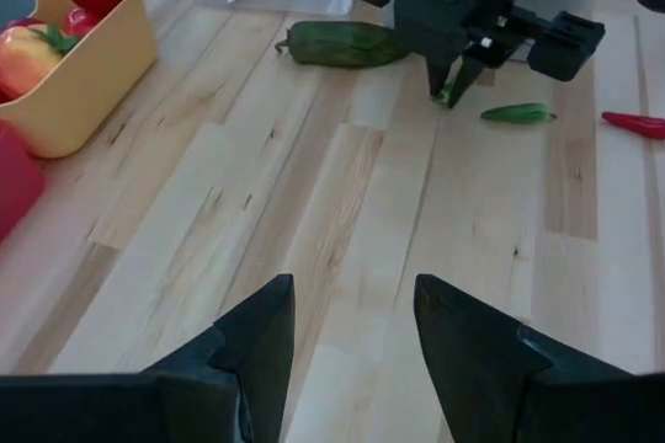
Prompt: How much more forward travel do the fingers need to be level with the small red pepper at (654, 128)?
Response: Approx. 9.5 in.

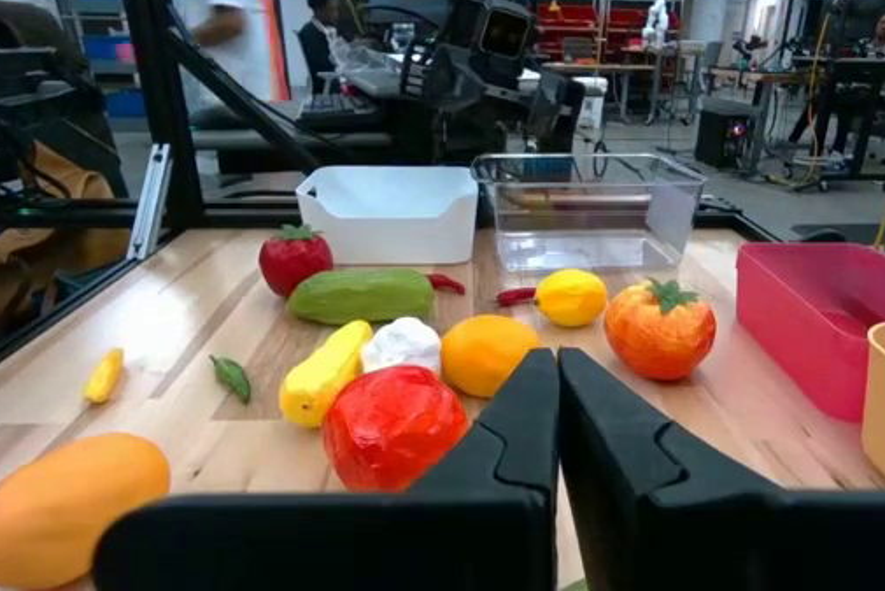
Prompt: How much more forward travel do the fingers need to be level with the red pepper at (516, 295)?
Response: Approx. 16.0 in.

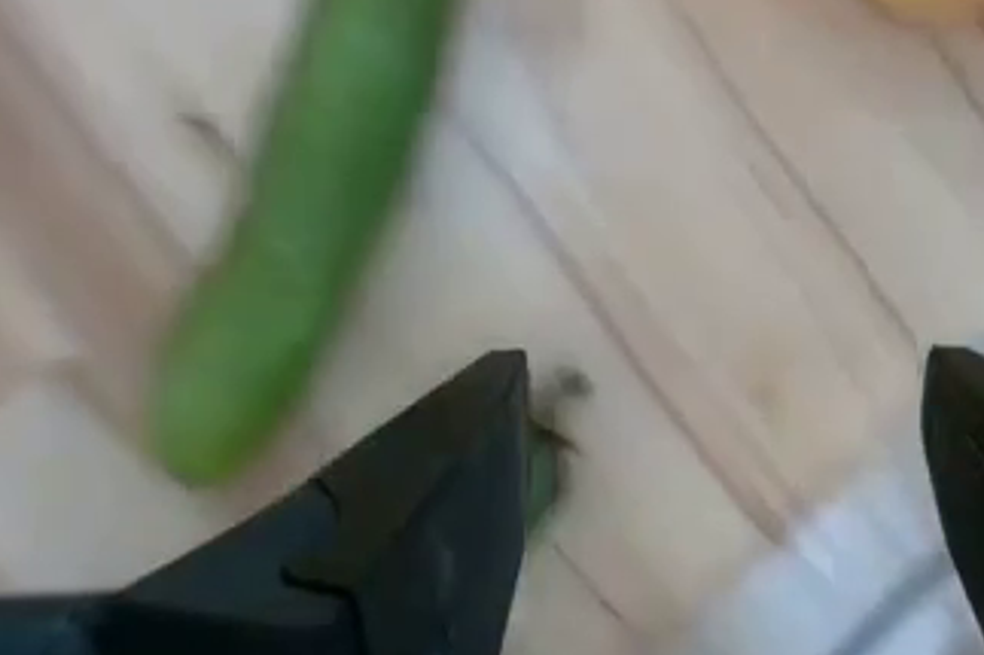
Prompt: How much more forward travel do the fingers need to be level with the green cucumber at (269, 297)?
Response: Approx. 4.2 in.

